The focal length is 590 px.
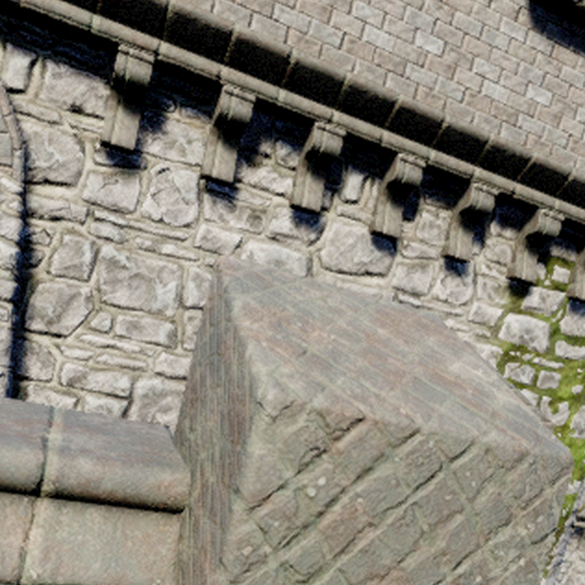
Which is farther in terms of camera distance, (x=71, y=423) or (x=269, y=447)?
(x=71, y=423)

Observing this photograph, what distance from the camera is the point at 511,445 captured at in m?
2.21

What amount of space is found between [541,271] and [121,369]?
5.38 meters

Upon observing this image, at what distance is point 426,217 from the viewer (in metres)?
7.27

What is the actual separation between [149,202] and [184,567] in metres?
4.54

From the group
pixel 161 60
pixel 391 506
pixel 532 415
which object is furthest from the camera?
pixel 161 60

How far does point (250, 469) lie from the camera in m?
1.86

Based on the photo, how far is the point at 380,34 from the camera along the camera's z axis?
660 centimetres

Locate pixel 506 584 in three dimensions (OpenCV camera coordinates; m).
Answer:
(0.84, 1.15, 2.20)

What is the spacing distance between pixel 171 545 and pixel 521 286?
649cm

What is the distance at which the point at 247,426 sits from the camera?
192 centimetres

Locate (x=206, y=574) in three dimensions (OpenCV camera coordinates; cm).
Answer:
(-30, 99, 192)

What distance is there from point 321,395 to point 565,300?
697cm

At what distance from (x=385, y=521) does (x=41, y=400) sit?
4.73m

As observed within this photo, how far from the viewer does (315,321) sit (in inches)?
103

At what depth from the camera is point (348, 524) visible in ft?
6.42

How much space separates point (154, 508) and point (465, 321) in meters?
5.82

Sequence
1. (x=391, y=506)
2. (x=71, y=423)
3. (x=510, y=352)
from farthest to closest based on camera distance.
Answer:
(x=510, y=352) > (x=71, y=423) > (x=391, y=506)

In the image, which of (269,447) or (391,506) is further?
(391,506)

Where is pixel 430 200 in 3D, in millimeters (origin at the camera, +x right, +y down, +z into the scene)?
(1599, -995, 7281)

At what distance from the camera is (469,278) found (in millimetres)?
7490

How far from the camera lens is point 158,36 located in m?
5.96
